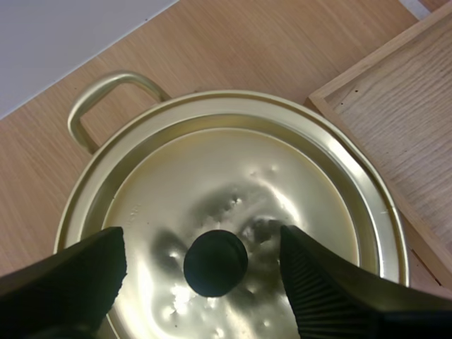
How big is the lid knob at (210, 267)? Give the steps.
Actual size ≈ 3.0 cm
Opposite edges: (191, 287), (239, 239)
Size in pixels = sqrt((239 - 191)^2 + (287 - 239)^2) = 68 px
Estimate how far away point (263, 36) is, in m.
0.23
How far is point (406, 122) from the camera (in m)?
0.20
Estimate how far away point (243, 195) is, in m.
0.14
